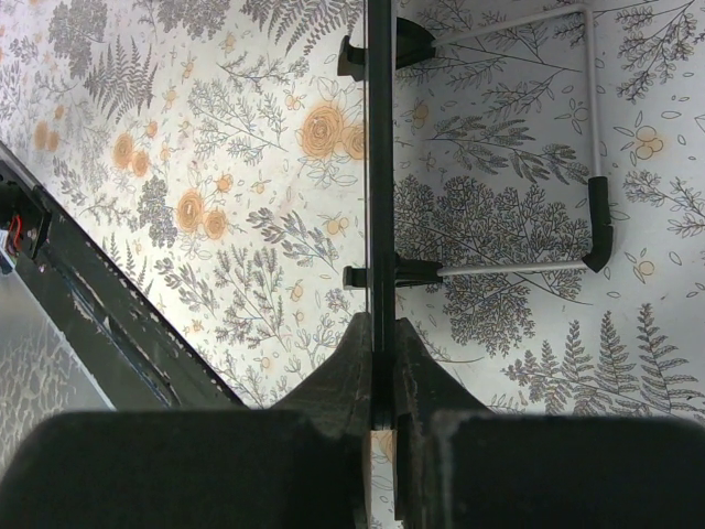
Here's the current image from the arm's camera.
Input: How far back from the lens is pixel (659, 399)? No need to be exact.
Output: 23 centimeters
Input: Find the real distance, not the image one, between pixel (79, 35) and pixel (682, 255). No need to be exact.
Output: 70 centimeters
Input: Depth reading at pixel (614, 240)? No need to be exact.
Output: 25 centimeters
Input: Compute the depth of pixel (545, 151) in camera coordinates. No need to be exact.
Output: 27 centimeters
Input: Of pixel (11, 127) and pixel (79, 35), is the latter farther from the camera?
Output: No
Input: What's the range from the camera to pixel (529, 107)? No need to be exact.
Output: 28 centimeters
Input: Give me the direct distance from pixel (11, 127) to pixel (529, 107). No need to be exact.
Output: 76 centimeters
